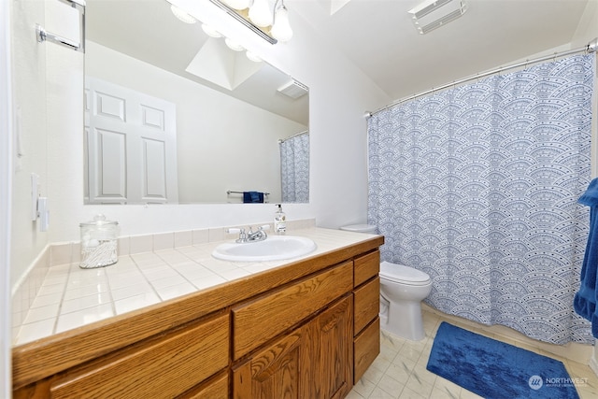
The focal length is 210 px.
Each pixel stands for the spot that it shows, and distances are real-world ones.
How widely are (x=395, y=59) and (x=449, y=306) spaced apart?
2.20 m

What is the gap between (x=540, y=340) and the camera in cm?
138

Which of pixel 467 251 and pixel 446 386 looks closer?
pixel 446 386

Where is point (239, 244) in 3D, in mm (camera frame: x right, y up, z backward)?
(-275, -208, -996)

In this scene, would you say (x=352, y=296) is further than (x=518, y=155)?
No

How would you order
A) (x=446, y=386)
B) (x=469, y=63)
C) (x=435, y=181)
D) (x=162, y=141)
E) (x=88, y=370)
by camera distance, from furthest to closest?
(x=469, y=63) > (x=435, y=181) > (x=446, y=386) > (x=162, y=141) > (x=88, y=370)

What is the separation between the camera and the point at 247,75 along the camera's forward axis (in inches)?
49.6

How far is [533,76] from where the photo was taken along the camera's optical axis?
53.3 inches

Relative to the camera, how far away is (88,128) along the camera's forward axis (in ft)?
2.61

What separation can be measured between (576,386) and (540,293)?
1.49 ft

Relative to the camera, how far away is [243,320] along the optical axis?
59 cm

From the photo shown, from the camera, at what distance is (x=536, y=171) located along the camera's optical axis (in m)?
1.35

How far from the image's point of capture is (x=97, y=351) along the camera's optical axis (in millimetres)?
371

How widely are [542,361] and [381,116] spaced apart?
6.82ft

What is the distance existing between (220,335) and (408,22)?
2.24 meters

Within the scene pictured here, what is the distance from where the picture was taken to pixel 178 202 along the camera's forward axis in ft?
3.26

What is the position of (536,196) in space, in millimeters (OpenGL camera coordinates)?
(1498, 18, -1354)

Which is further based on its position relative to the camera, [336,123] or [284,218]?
[336,123]

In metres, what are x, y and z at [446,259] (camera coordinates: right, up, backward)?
(1.15, -0.47, -1.68)

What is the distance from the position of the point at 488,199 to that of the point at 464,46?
1.36m

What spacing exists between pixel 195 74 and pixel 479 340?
2442 millimetres

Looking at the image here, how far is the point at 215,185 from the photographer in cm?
113

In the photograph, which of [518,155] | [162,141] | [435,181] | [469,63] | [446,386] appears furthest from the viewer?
[469,63]
